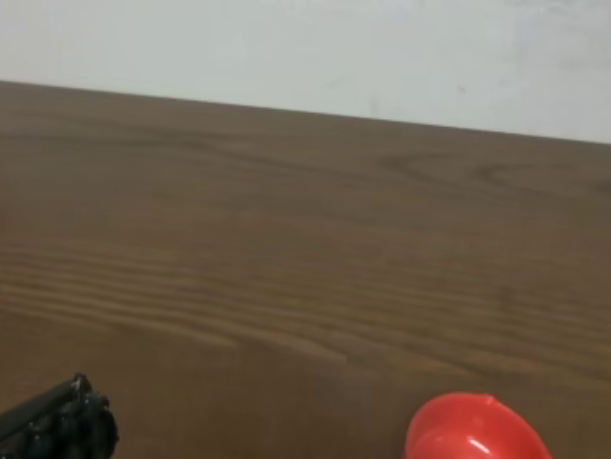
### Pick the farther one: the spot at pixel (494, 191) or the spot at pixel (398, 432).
spot at pixel (494, 191)

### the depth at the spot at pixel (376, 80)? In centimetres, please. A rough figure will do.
56

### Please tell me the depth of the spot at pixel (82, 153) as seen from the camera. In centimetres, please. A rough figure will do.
52

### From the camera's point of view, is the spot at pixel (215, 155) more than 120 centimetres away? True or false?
false

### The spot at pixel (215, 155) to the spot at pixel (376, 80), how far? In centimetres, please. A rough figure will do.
18

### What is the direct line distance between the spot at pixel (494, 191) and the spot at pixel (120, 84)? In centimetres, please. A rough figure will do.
41

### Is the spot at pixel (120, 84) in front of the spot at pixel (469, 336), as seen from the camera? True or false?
false

